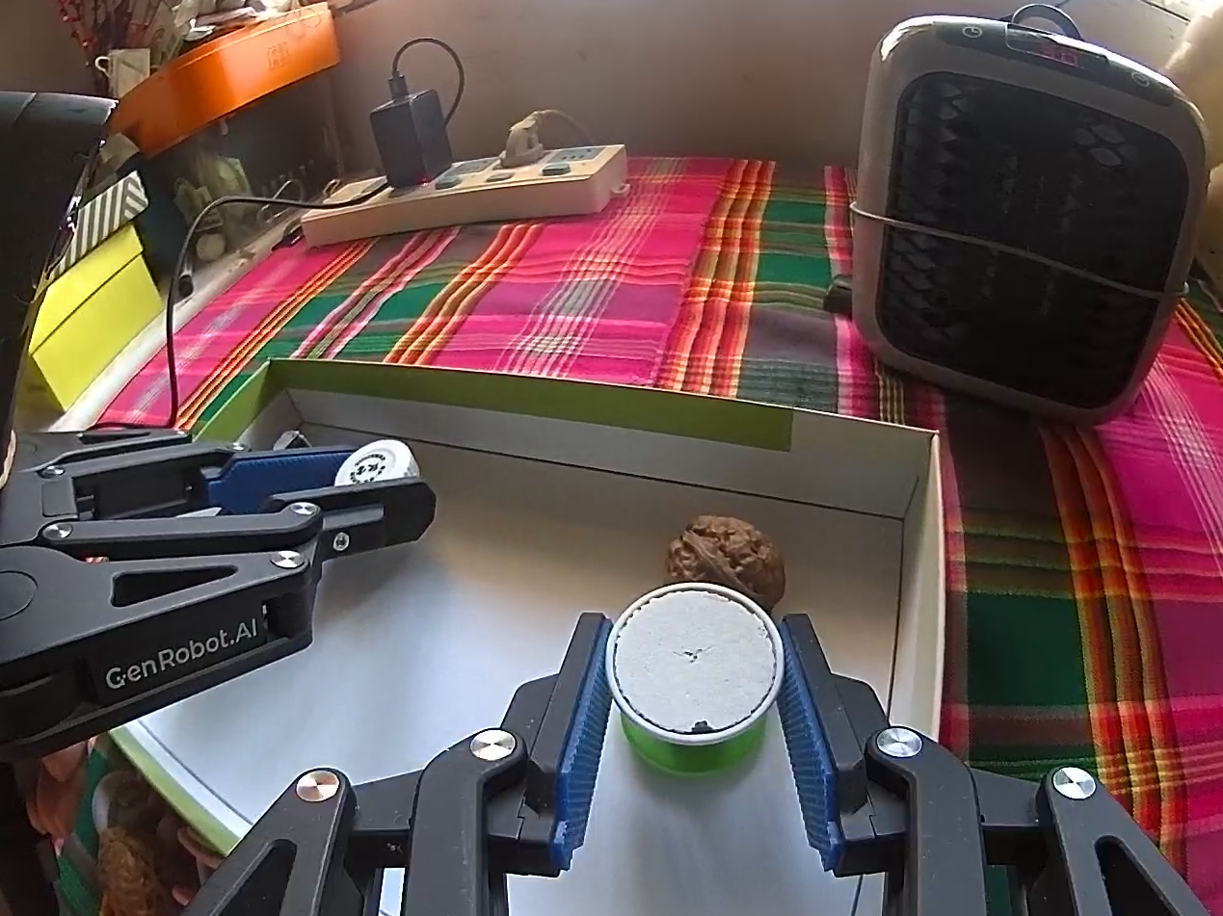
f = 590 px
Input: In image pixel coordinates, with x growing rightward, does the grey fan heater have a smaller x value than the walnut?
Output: No
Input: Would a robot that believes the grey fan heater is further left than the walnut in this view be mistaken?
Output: Yes
